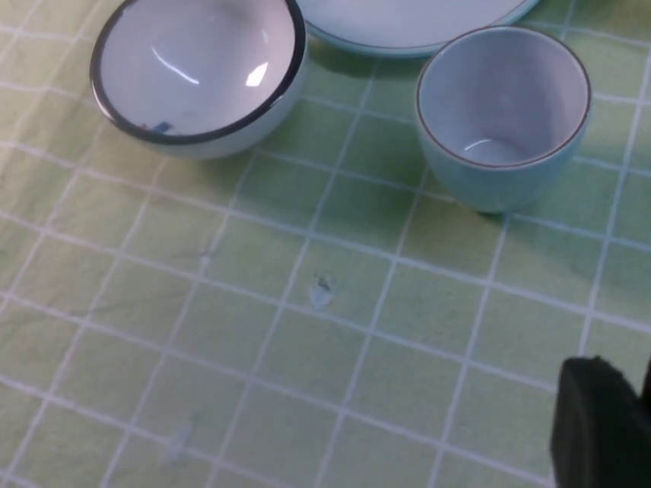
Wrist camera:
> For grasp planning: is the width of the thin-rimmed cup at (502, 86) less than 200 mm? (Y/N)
Y
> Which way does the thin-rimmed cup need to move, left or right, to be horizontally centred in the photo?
left
